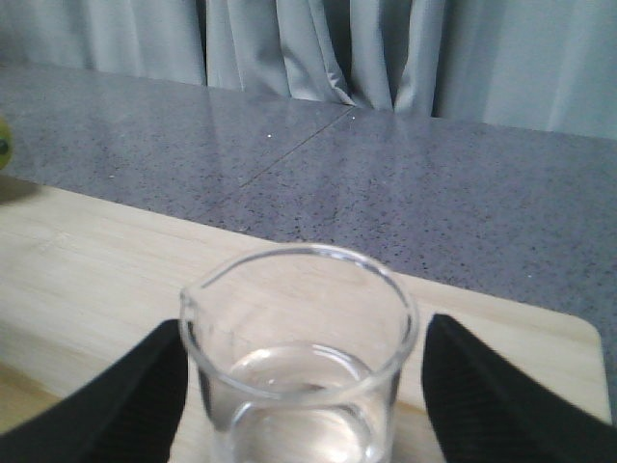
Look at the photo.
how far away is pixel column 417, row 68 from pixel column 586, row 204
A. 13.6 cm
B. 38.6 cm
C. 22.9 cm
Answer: C
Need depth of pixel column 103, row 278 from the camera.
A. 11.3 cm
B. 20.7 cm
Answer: B
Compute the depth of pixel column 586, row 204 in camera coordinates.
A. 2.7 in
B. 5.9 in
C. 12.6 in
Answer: C
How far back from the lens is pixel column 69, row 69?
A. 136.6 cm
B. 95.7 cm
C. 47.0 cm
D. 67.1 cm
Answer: D
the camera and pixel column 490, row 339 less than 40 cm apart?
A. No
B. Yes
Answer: B
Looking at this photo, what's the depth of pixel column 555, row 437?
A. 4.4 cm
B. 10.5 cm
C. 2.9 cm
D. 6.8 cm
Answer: D
